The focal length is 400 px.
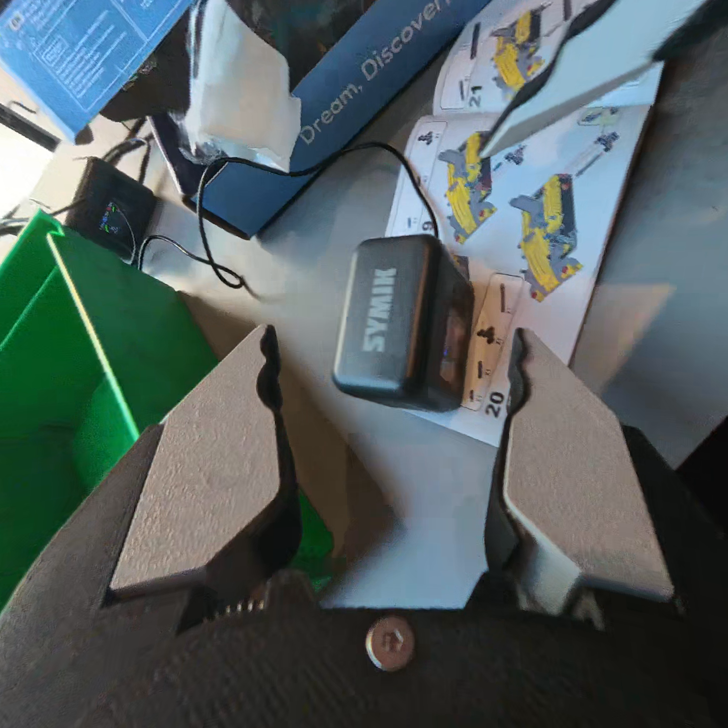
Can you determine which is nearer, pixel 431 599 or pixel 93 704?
pixel 93 704

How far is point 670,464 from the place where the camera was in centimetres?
15.7

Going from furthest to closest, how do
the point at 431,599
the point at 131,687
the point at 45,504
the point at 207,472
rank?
1. the point at 45,504
2. the point at 431,599
3. the point at 207,472
4. the point at 131,687

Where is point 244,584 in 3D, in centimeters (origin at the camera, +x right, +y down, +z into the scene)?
(-1.9, 3.7, 6.9)

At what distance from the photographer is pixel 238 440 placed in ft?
0.284

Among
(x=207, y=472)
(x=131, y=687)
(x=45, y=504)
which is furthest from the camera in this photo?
(x=45, y=504)

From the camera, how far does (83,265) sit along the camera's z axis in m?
0.266

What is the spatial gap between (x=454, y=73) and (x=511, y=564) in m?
0.284

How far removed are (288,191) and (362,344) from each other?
0.602 ft

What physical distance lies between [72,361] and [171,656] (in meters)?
0.383

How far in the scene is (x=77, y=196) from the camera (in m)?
0.371

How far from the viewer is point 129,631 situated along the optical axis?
57 millimetres

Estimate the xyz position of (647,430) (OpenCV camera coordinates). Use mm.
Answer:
(125, 29, 164)

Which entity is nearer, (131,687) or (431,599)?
(131,687)

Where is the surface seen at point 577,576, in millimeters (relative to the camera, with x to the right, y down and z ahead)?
(33, 32, 58)

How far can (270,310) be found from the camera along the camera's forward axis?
303 mm

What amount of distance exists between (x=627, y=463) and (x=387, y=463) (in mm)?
160

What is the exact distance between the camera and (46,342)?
1.124 feet

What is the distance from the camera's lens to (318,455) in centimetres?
25.2

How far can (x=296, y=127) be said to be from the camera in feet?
0.787

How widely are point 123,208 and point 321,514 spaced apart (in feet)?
1.128

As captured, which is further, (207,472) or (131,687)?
(207,472)

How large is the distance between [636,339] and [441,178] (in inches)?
5.51
